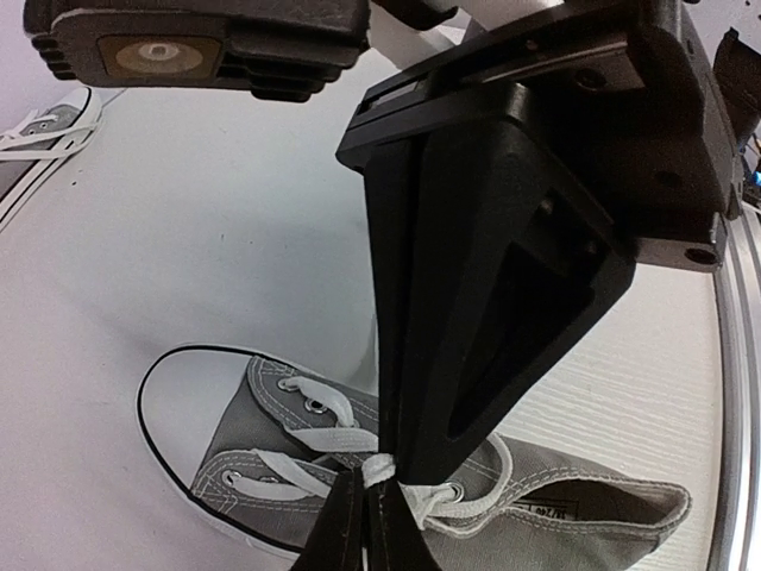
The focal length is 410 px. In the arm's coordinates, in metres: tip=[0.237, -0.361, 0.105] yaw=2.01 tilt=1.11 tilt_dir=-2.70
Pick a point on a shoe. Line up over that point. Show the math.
Shoe: at (252, 434)
Going straight down, the gripper lands at: (374, 515)
Gap right in the picture ~ -0.049 m
Gap up in the picture ~ 0.027 m
Picture right, in the arm's axes = (cos(yaw), sin(yaw)) = (cos(2.01), sin(2.01)) = (-0.425, 0.905)
Picture up, in the arm's axes = (-sin(yaw), cos(yaw)) = (-0.905, -0.425)
Move = gap right * picture right + gap up * picture up = -0.049 * (-0.425, 0.905) + 0.027 * (-0.905, -0.425) = (-0.004, -0.056) m
Goal = tip + move = (0.237, -0.361) + (-0.004, -0.056) = (0.233, -0.417) m
Distance to move = sqrt((-0.004)**2 + (-0.056)**2) = 0.056 m
Already lined up (within 0.02 m)? 0.056 >= 0.02, so no
